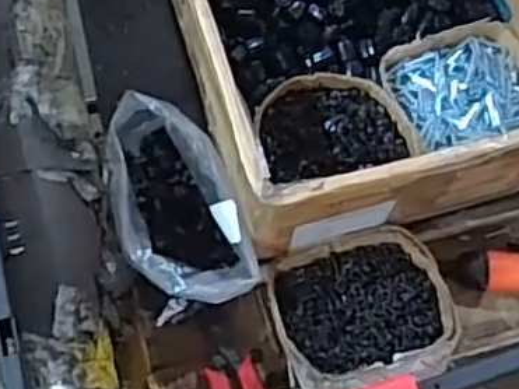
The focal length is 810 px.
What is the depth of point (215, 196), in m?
0.754
